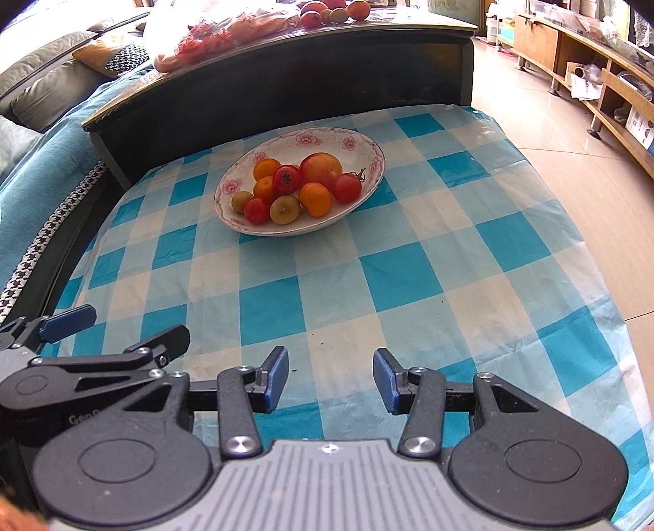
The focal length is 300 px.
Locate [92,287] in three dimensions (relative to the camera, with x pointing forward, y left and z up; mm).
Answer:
(302, 301, -4)

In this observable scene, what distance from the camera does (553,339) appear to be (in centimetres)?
17.8

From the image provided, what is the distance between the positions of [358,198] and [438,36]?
0.909 ft

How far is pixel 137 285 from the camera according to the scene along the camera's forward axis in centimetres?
29.3

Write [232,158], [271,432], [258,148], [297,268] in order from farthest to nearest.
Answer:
1. [232,158]
2. [258,148]
3. [297,268]
4. [271,432]

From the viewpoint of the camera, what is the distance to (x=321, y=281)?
10.13 inches

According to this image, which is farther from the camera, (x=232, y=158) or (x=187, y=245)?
(x=232, y=158)

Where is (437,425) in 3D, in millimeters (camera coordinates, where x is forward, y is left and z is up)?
(63, -26, -33)

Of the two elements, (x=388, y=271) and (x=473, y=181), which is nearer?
(x=388, y=271)

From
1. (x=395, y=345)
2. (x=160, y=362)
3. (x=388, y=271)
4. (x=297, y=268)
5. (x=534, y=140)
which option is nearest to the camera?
(x=160, y=362)

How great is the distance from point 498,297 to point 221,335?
22.8cm

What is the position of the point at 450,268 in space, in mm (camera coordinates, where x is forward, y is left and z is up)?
(236, -100, 13)

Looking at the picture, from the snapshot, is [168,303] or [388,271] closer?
[388,271]

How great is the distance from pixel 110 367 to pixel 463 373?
0.209m

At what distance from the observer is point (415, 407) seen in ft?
0.238

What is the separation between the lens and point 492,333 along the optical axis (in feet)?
0.645

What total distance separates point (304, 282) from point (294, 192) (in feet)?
0.299

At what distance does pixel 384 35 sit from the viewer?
0.292m

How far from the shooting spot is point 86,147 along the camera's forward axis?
0.396m

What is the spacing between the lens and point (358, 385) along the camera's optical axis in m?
0.201

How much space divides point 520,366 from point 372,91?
39.8 cm

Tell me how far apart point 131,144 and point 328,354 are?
49.5 centimetres

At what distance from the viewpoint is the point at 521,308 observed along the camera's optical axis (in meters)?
0.200
